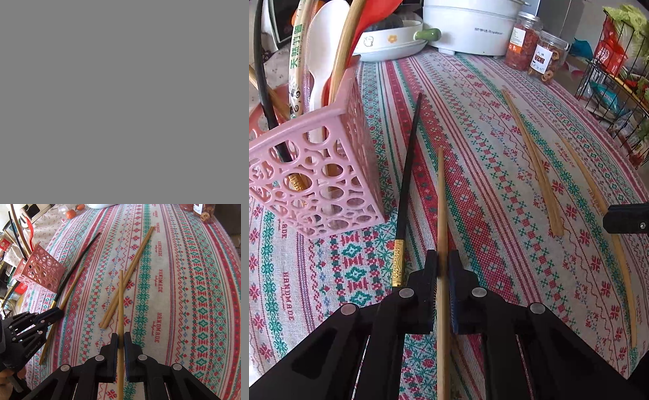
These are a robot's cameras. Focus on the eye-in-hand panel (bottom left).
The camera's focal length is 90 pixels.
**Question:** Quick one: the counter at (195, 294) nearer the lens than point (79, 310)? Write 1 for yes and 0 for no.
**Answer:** 1

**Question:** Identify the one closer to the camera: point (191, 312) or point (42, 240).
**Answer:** Point (191, 312).

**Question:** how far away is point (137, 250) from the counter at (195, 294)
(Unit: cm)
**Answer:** 13 centimetres.

